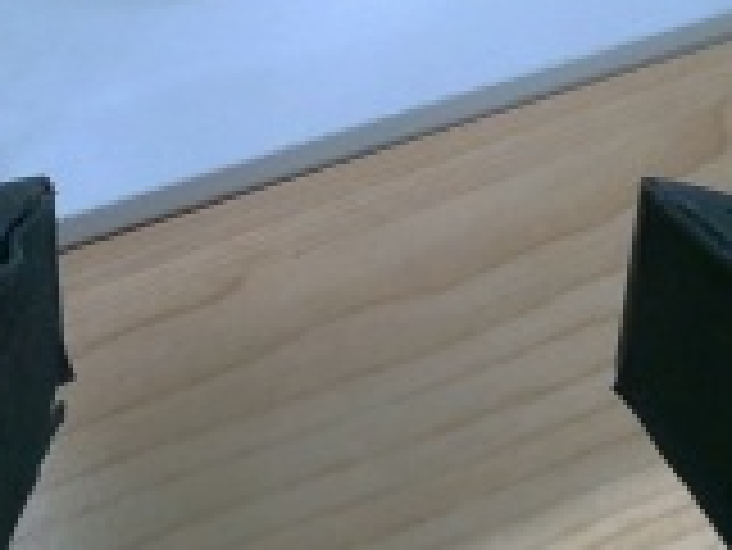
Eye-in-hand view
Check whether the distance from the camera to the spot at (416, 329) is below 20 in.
Yep.
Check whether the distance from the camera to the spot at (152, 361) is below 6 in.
Nope.
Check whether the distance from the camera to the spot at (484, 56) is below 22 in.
Yep.
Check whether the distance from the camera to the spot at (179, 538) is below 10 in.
Yep.
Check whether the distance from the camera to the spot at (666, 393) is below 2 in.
Nope.
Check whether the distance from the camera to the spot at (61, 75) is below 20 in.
Yep.
